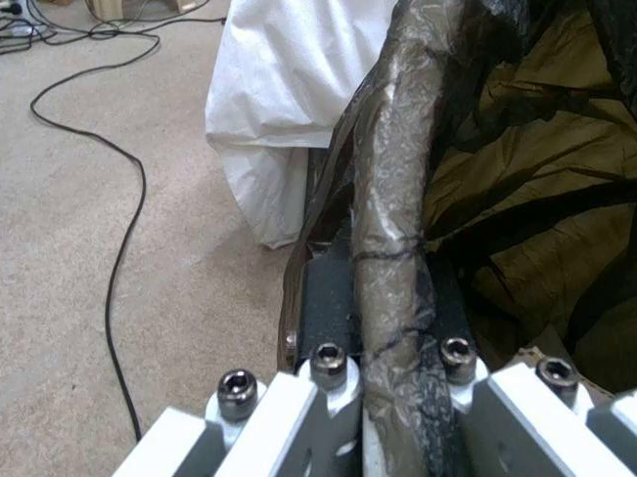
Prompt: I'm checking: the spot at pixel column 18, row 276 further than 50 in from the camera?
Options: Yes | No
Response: No

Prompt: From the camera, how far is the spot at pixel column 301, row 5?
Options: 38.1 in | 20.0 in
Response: 20.0 in

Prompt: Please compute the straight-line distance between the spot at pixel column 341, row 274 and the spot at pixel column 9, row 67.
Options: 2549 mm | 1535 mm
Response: 1535 mm

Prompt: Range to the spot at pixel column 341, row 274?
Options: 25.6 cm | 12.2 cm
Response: 12.2 cm

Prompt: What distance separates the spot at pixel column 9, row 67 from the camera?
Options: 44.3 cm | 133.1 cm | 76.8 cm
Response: 133.1 cm

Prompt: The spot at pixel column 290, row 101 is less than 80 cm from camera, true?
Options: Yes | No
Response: Yes

